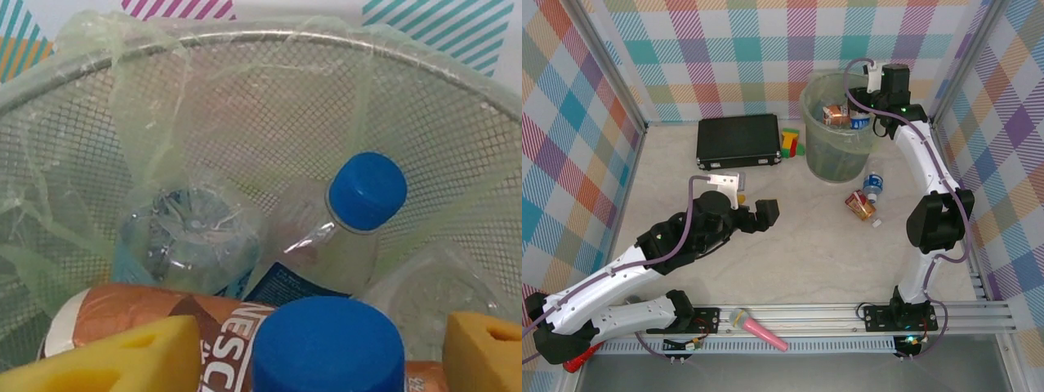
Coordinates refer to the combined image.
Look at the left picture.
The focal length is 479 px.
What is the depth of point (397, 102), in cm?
18.5
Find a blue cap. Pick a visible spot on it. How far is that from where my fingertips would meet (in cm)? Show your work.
Where the fingertips would meet: pixel (321, 341), depth: about 9.3 cm
Blue cap: pixel (325, 372), depth: about 7.1 cm
Forward = object depth - fingertip depth = 7.1 - 9.3 = -2.2 cm
Right of the fingertips: about 0.0 cm
Down from the fingertips: about -0.3 cm
Total distance = sqrt(forward^2 + right^2 + down^2) = sqrt((-2.2)^2 + 0.0^2 + (-0.3)^2) = 2.2 cm
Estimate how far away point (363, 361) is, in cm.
7.3
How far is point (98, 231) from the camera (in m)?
0.226
